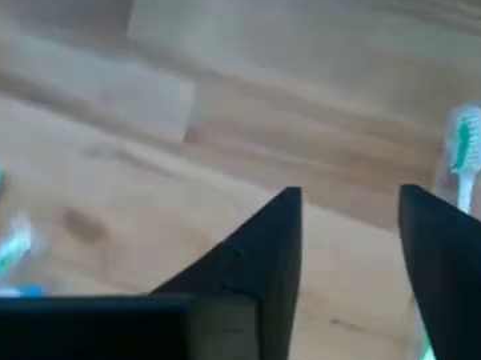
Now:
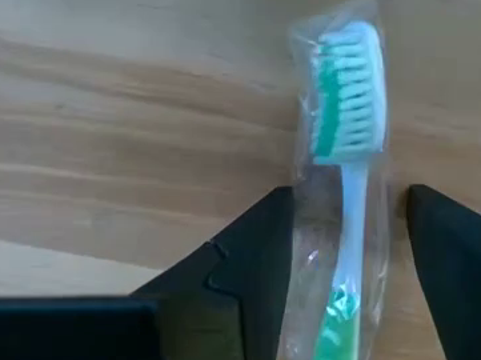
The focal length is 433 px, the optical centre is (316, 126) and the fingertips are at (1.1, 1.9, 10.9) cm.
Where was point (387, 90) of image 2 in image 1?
out of view
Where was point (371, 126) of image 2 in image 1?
[478, 156]
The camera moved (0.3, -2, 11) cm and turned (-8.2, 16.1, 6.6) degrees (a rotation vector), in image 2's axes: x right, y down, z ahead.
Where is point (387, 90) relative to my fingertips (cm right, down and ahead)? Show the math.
In image 1: out of view, so can't triangulate
Depth by eye ≈ 10.2 cm
Right of the camera = (x − centre x) × depth ÷ focal length = (387 − 316) × 10.2 ÷ 433 = 1.7 cm
Down from the camera = (y − centre y) × depth ÷ focal length = (90 − 126) × 10.2 ÷ 433 = -0.8 cm
From the fingertips = (right, down, depth) − fingertips = (1.7, -0.8, 10.2) − (1.1, 1.9, 10.9) = (0.6, -2.7, -0.7) cm
Between the fingers? no
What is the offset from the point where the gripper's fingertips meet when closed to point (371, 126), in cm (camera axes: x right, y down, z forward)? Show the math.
In image 1: (478, 156)
Lens distortion: small
Corrected for the turn = (478, 156) rotated by (8.2, -16.1, -6.6) degrees = (348, 83)
Parallax in y = 83 − 126 = -43 px
Pixels from centre = 83 − 126 = -43 px
Depth = (focal length × move down − pixels from centre × move ahead) ÷ parallax = (433 × (-2) − (-43) × 11) ÷ (-43) = (-866 − (-473)) ÷ (-43) = -393 ÷ (-43) = 9.1 cm
Right of the camera = (x − centre x) × depth ÷ focal length = (371 − 316) × 9.1 ÷ 433 = 1.2 cm
Down from the camera = (y − centre y) × depth ÷ focal length = (126 − 126) × 9.1 ÷ 433 = 0.0 cm
From the fingertips = (right, down, depth) − fingertips = (1.2, 0.0, 9.1) − (1.1, 1.9, 10.9) = (0.1, -1.9, -1.8) cm
Between the fingers? no
